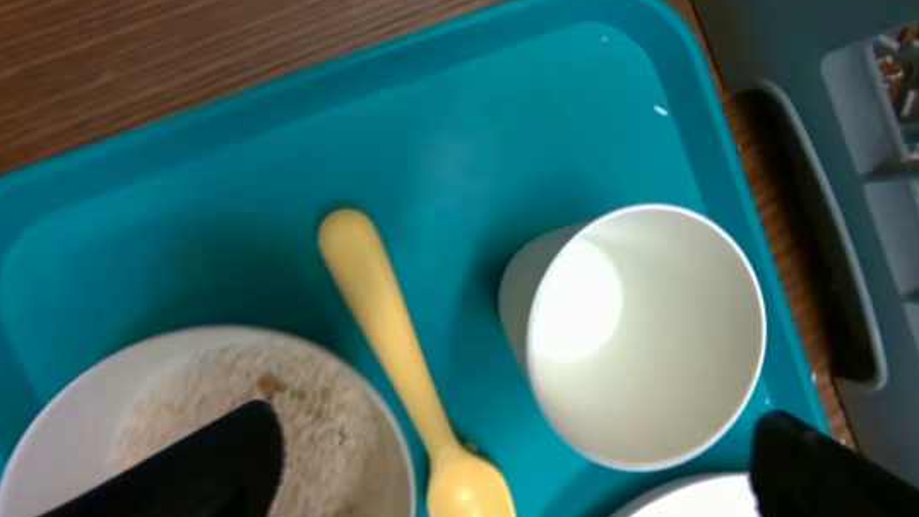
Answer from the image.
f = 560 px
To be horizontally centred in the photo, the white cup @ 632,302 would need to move left.
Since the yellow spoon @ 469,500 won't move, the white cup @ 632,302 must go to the left in the image to meet it.
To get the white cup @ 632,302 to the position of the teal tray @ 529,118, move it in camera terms 4.1 centimeters to the left, 7.6 centimeters up and 1.4 centimeters forward.
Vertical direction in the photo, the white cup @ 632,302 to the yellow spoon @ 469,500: down.
